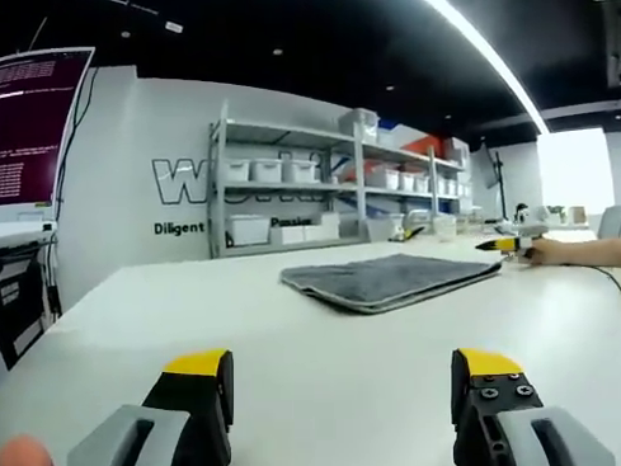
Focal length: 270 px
Input: How long would a straight line from the point at (146, 151) to the white table at (310, 349) be? No need to be exact. Write numbers in words.
Output: Two hundred seventy-eight centimetres
Input: camera to the white table at (310, 349) distance pls
No need to be exact. Write numbers in words.
Output: Twenty-four centimetres
Input: Quick one: the point at (443, 118) or the point at (327, 117), which is farther out from the camera?
Output: The point at (443, 118)
Input: depth from camera for the point at (530, 312)
No need to be exact. Write numbers in words.
Output: Twenty-three centimetres
Input: For this image, determine the depth of the point at (146, 151). No need to be exact. Write numbers in words.
Output: Two hundred twenty-seven centimetres
